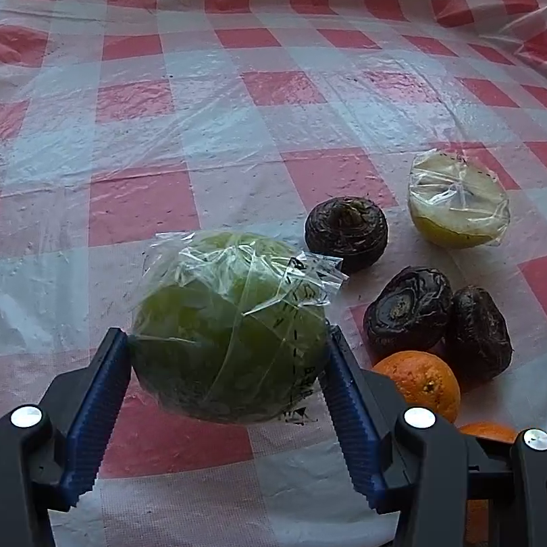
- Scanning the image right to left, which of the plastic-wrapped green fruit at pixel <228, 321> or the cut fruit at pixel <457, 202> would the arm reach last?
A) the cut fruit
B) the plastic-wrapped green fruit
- B
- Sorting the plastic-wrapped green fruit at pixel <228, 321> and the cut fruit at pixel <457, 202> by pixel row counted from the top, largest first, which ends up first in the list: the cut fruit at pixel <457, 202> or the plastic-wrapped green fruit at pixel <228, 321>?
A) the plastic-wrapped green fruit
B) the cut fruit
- A
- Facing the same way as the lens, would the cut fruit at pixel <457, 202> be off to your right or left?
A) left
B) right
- B
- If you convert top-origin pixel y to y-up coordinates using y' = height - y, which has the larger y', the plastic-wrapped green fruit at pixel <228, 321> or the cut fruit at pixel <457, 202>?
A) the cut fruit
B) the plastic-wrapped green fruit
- A
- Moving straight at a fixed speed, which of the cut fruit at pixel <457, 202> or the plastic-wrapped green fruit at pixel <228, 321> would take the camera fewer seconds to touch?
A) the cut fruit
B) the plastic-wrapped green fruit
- B
